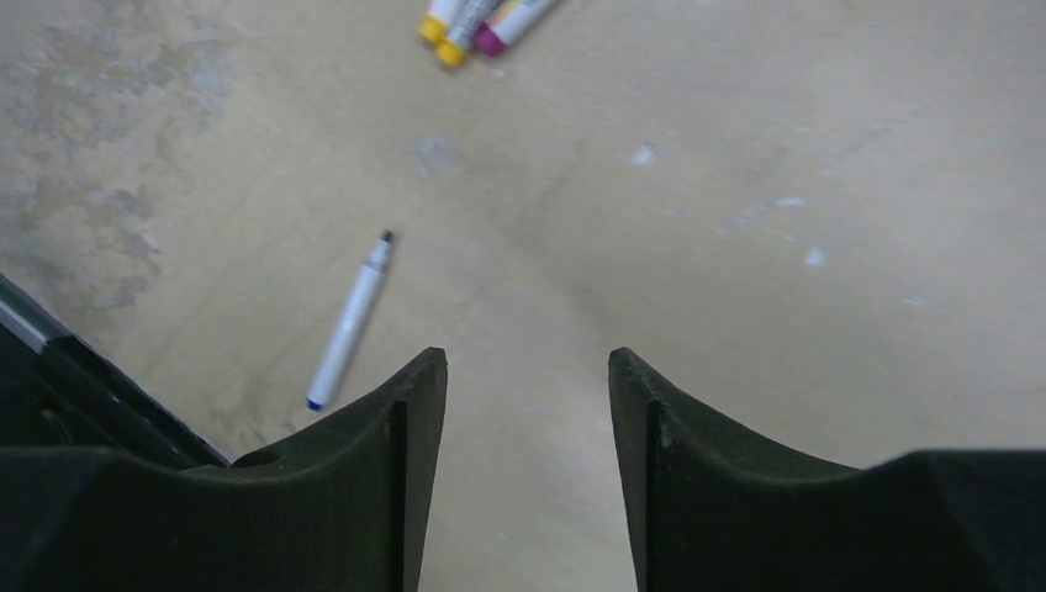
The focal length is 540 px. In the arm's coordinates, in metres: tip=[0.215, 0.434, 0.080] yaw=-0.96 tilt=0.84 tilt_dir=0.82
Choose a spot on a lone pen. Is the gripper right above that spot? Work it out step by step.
Lone pen: pixel (350, 323)
Going straight down, the gripper lands at: (566, 330)
Offset right in the image ≈ -0.092 m
Offset up in the image ≈ 0.002 m
Image right, in the arm's axes = (cos(yaw), sin(yaw)) = (cos(-0.96), sin(-0.96)) = (0.574, -0.819)
Image up, in the arm's axes = (-sin(yaw), cos(yaw)) = (0.819, 0.574)
Move = offset right * image right + offset up * image up = -0.092 * (0.574, -0.819) + 0.002 * (0.819, 0.574) = (-0.051, 0.076) m
Goal = tip + move = (0.215, 0.434) + (-0.051, 0.076) = (0.164, 0.510) m
Distance to move = sqrt((-0.051)^2 + 0.076^2) = 0.092 m
Lined up (within 0.02 m)? 0.092 >= 0.02, so no
